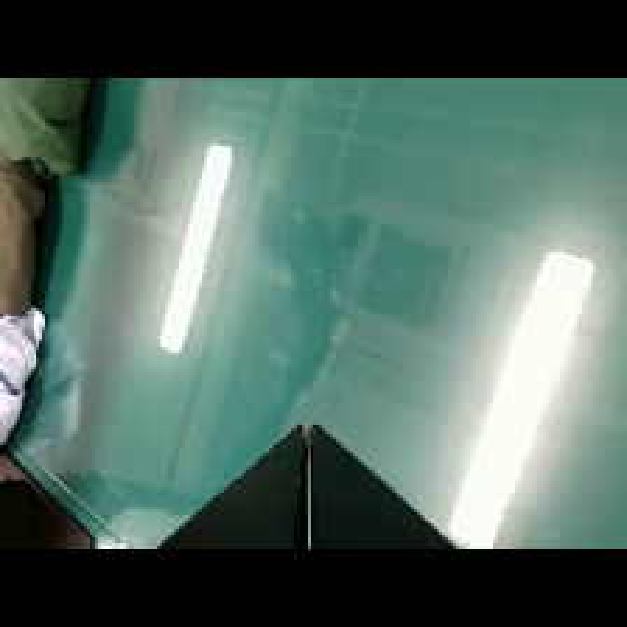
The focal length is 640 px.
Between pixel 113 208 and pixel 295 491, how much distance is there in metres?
0.608

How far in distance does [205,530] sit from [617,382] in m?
0.323

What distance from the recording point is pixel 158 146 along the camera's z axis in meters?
0.640

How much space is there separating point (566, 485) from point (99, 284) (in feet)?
1.664

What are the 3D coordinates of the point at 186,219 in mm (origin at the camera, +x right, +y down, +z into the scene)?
(-82, -122, 608)

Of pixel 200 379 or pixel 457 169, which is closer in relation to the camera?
pixel 457 169

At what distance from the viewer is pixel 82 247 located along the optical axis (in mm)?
724

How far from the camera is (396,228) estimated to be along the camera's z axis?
0.457 metres

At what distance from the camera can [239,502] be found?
0.120m

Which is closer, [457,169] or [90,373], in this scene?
[457,169]

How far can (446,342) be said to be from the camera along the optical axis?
0.428 metres

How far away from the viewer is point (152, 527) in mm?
627

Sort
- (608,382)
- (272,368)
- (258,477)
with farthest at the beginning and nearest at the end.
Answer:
(272,368)
(608,382)
(258,477)

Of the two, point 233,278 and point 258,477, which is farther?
point 233,278

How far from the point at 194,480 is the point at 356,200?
28.9 cm

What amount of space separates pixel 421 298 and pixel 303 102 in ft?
0.650

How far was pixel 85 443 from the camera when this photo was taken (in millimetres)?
706

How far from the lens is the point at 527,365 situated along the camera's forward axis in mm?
392

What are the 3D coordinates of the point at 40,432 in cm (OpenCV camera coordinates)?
(-27.8, 10.1, 77.0)

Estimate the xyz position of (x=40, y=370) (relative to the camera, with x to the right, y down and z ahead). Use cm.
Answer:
(-28.0, 2.7, 77.5)

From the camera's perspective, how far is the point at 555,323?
382 mm

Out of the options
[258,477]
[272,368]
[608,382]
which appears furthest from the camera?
[272,368]

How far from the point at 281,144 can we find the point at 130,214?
208mm
